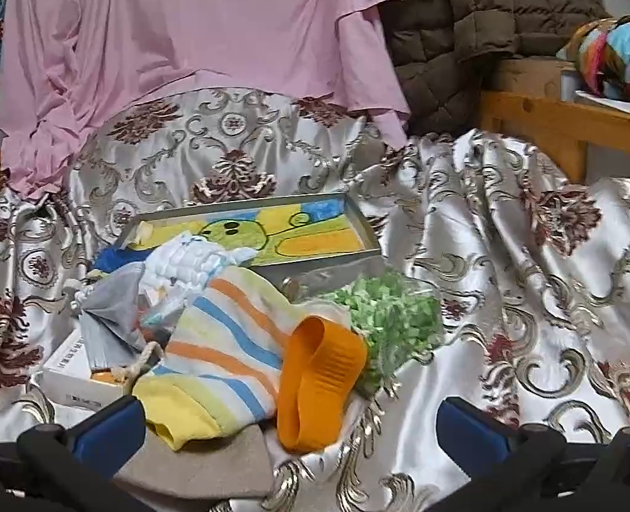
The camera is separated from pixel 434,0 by 836 mm.
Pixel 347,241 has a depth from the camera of 623 mm.
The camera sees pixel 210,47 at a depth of 1087 mm.
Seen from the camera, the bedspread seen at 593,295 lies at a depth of 374 mm.
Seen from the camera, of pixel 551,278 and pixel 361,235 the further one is pixel 361,235.
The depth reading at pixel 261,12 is 1102 mm.
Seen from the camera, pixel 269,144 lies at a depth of 800 mm.
